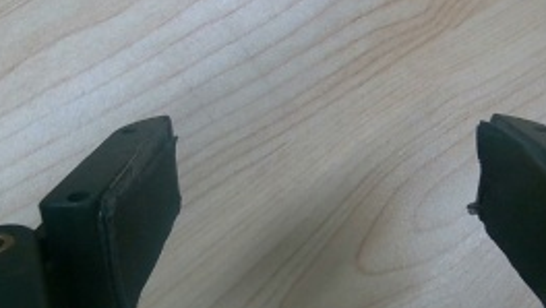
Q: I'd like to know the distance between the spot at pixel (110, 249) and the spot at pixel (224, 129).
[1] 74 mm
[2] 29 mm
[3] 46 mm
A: 1
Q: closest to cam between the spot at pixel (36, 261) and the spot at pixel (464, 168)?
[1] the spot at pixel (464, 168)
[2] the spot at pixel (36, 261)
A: 2
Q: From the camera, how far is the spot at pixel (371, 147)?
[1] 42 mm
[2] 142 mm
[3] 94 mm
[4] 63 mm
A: 2
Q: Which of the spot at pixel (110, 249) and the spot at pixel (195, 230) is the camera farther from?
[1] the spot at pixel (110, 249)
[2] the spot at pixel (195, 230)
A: 2
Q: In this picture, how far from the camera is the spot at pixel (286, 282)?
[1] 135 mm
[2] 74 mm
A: 1
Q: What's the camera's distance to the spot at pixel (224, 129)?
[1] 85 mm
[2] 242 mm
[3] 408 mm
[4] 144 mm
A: 4
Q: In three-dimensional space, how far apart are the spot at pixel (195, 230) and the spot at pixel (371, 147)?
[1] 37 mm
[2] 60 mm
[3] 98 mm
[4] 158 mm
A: 2
